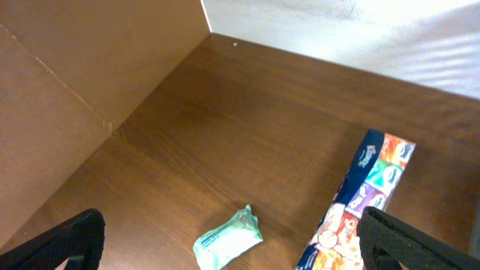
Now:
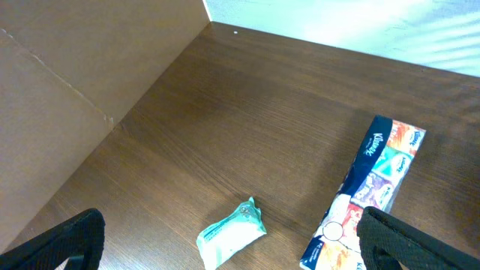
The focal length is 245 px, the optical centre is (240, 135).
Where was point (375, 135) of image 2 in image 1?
[368, 147]
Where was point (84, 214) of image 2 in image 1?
on the gripper
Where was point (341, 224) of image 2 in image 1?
[336, 232]
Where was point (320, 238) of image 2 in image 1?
[315, 246]
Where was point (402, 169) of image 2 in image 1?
[393, 180]
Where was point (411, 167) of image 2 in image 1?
[401, 179]
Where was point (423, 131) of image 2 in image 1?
[413, 145]
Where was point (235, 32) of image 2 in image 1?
[235, 44]
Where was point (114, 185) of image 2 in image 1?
[111, 190]
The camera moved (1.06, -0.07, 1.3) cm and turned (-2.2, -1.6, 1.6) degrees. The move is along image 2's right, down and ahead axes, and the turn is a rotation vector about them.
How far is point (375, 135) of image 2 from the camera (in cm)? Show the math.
In image 1: (368, 147)
Lens distortion: small
With the camera's turn undone = (368, 147) rotated by (2.2, 1.6, -1.6) degrees = (377, 134)
Shift in x = 377 - 375 = 2 px, too small to triangulate
Depth by eye ~ 38.0 cm
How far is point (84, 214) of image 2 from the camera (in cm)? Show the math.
In image 1: it moves with the camera, so can't triangulate
Depth by eye ~ 8.1 cm
